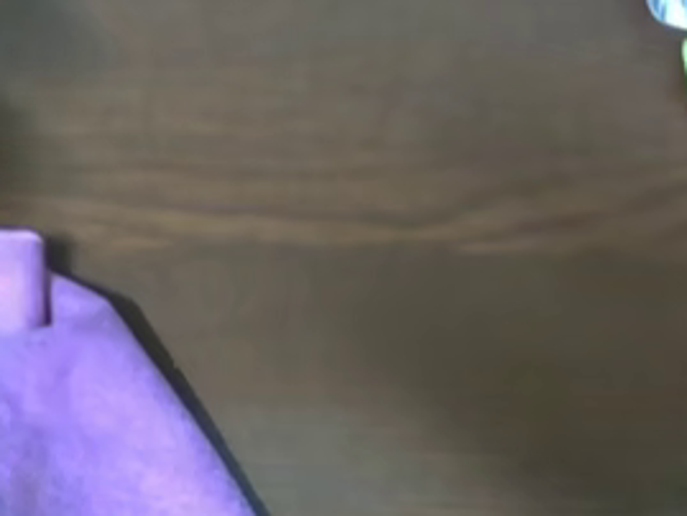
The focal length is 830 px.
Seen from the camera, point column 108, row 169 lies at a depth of 0.464 m.
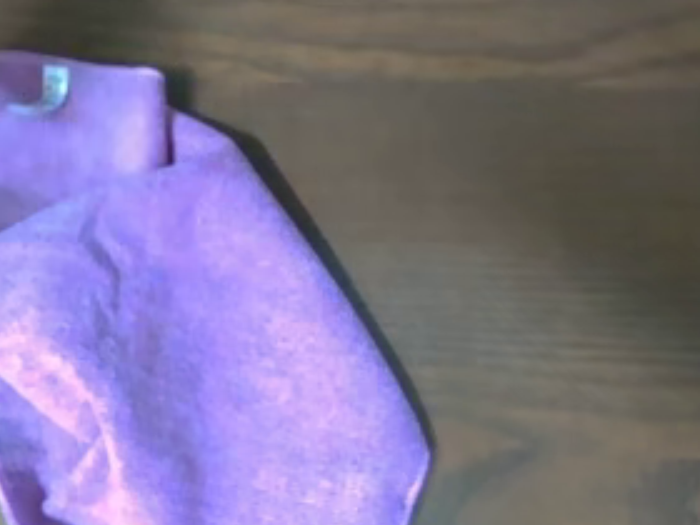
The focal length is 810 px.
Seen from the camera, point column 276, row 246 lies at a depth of 0.364 m.
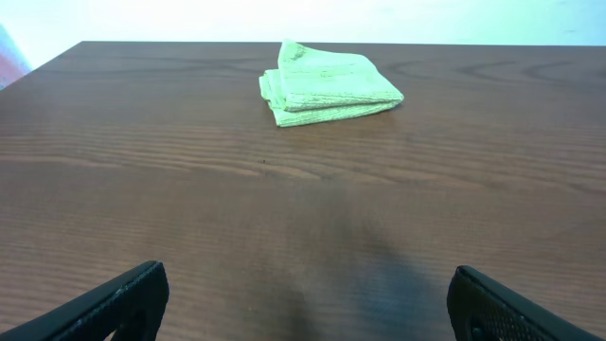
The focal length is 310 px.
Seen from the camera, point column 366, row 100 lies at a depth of 0.371 m.
